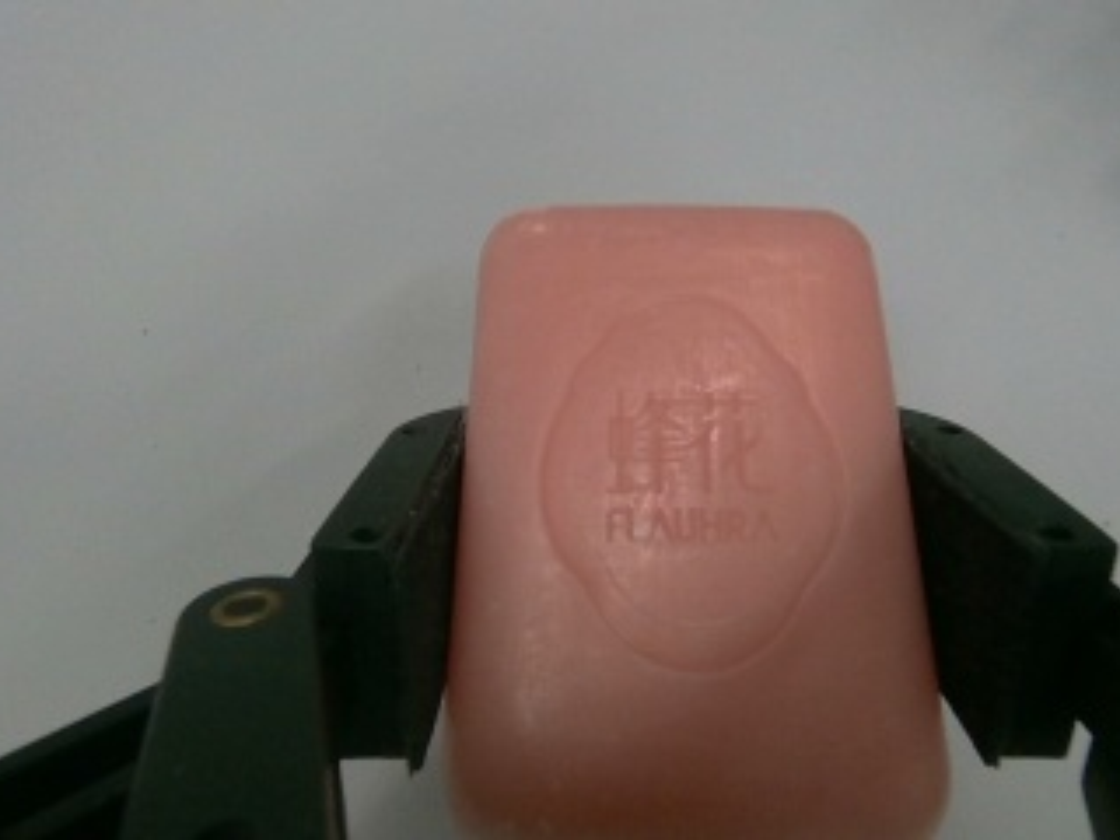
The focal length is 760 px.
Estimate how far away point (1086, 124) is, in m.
0.163
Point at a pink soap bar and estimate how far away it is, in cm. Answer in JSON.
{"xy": [691, 684], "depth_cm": 6.9}
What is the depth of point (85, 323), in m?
0.137
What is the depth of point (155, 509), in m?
0.125
